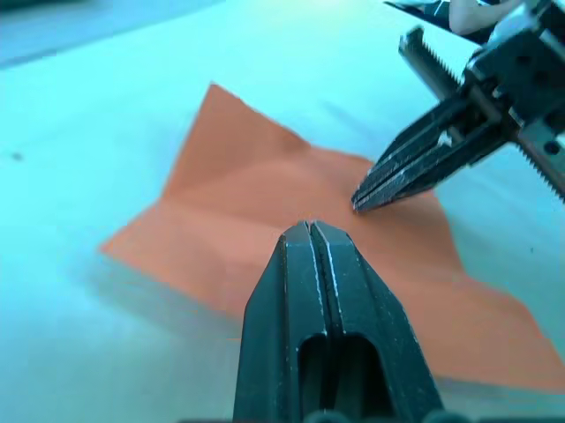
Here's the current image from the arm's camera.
Pixel (549, 148) and pixel (312, 255): which one is nearer to the camera?
pixel (312, 255)
Between pixel (549, 148) and pixel (380, 290), what's the distance?
12.2 centimeters
Tell me which of pixel (382, 315) and pixel (537, 87) is more distant from the lens.
pixel (537, 87)
